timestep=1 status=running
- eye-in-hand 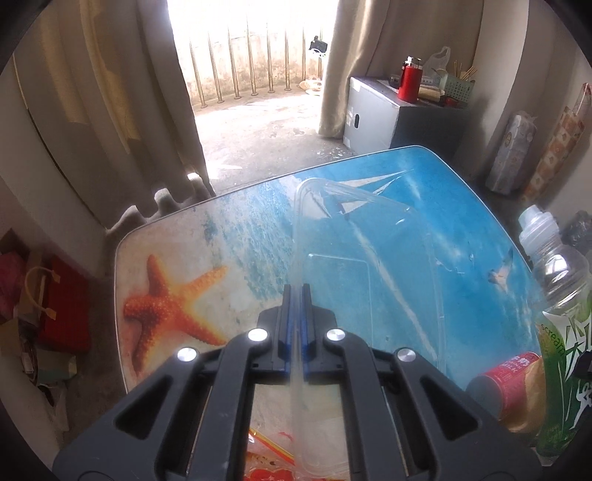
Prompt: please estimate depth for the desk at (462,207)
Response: 295 millimeters

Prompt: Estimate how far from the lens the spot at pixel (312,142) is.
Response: 1188 millimeters

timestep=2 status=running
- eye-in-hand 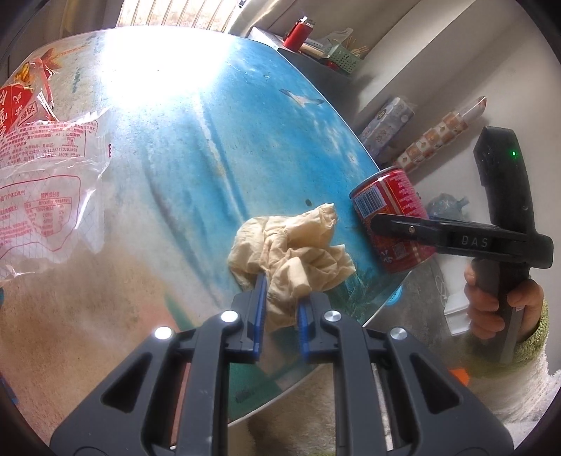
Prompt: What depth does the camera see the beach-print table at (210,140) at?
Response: 173 millimeters

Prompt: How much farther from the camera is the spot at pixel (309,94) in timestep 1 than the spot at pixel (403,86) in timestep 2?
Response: 616 millimeters

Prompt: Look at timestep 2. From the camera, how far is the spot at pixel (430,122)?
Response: 1265 millimeters

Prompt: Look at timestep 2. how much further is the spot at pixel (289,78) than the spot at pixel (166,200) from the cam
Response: 183 millimeters

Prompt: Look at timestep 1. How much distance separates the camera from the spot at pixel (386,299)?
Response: 223 millimeters

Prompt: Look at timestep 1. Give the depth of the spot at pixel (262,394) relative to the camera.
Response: 171 millimeters

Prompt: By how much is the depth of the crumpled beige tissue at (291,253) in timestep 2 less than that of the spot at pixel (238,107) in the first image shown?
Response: 1385 millimeters

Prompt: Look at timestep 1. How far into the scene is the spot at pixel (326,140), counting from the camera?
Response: 1200 millimeters

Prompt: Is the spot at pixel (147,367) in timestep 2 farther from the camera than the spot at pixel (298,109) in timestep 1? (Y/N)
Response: N

